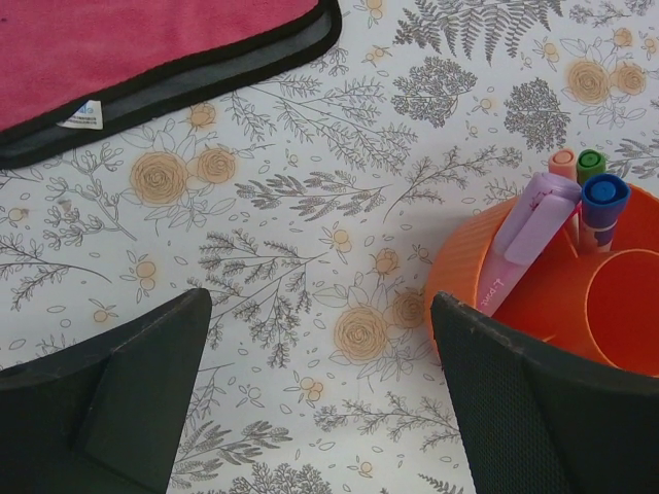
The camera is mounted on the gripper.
Measured point to point, the surface at <200, 22> and the surface at <232, 259> are 0.177 meters apart.
Of the surface at <493, 91> and the surface at <85, 222>, the one with the larger depth is the surface at <493, 91>.
Between the surface at <523, 429> and the surface at <200, 22>, the greater distance from the camera belongs to the surface at <200, 22>.
Weighing the surface at <503, 186> against the surface at <649, 202> for camera distance, the nearer is the surface at <649, 202>.
The depth of the surface at <232, 259> is 0.286 meters.
